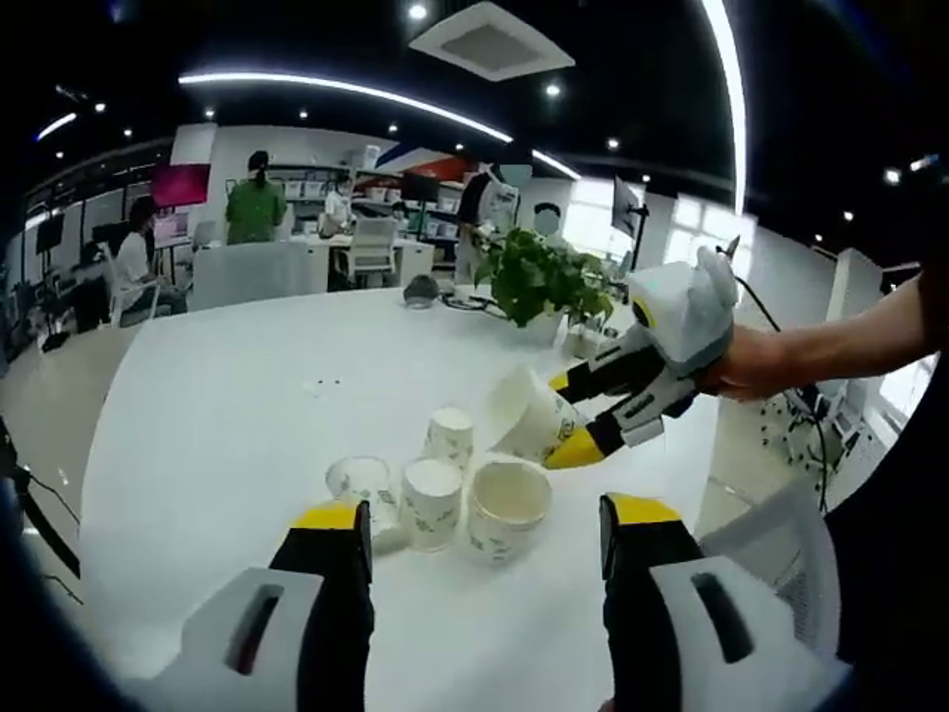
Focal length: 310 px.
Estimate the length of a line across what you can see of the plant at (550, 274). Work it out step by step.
True size ≈ 20.7 cm
Endpoints: (533, 318), (561, 249)
Apparent size = √((561 - 533)² + (318 - 249)²) = 74 px
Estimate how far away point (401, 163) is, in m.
4.888
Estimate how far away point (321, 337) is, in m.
0.689
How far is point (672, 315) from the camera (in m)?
0.180
